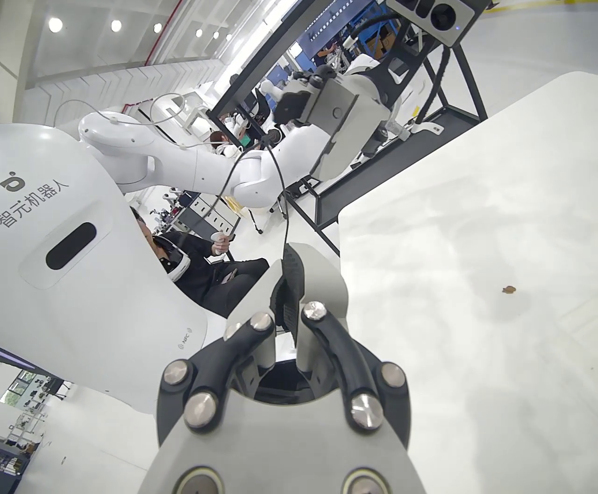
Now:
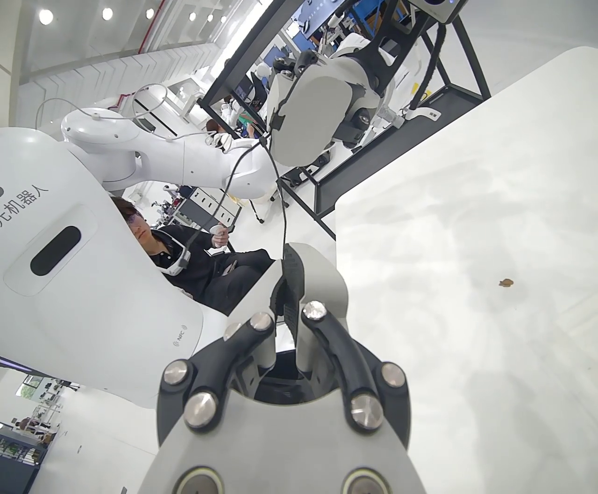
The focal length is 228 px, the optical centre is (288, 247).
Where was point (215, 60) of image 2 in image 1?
[219, 76]
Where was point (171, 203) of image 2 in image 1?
[169, 211]
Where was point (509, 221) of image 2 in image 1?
[507, 233]
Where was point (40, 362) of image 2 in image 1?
[44, 360]
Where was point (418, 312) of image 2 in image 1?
[422, 318]
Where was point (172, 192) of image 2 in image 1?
[171, 200]
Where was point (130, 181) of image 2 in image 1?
[141, 184]
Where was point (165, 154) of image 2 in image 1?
[177, 160]
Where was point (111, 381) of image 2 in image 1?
[114, 383]
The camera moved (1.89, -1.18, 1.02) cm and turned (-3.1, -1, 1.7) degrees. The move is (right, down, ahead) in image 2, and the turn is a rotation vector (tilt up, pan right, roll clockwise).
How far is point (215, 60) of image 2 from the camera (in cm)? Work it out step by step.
Same point in image 1: (219, 76)
Lens distortion: too large to triangulate
Depth ≈ 498.1 cm
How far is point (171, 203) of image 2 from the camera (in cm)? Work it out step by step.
Same point in image 1: (169, 211)
Lens distortion: small
With the camera's turn undone = (169, 211) rotated by (3.1, 1, -1.7) degrees = (172, 202)
Disparity in x = 172 - 171 = 1 px, too small to triangulate
Depth ≈ 347.0 cm
